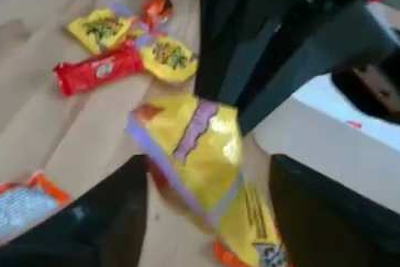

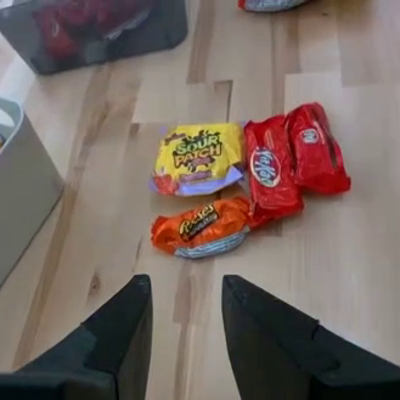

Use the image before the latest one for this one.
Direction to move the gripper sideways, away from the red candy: right.
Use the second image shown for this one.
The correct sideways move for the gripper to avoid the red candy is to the left.
